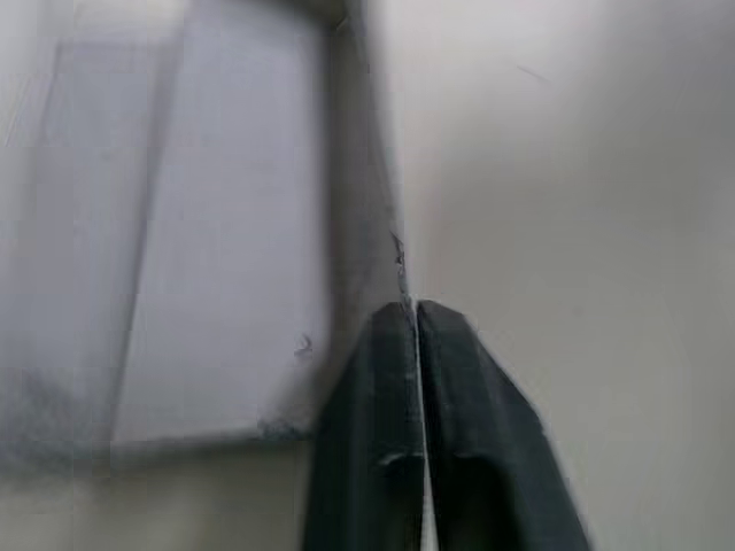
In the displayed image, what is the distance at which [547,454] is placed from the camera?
6.2 cm

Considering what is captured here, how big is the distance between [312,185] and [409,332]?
2.56 inches

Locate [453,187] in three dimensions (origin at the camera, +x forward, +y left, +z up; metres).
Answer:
(0.127, -0.023, 0.025)

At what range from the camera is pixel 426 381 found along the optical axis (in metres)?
0.071

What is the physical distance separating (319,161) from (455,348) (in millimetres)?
76

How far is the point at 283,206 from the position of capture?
124 mm

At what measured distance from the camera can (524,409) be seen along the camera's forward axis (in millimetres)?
66

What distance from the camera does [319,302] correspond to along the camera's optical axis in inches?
4.34

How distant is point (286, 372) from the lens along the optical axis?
10.0 centimetres

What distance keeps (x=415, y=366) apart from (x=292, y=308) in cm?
4.6

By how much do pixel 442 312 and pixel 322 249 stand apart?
0.045 m

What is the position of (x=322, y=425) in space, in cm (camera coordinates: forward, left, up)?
(6.4, 0.7, -2.1)

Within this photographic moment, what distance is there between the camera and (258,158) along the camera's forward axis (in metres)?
0.130

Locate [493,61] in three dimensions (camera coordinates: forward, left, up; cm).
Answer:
(15.3, -4.2, 7.3)

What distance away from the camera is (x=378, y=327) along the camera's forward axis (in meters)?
0.079

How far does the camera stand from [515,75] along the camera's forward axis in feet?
0.494
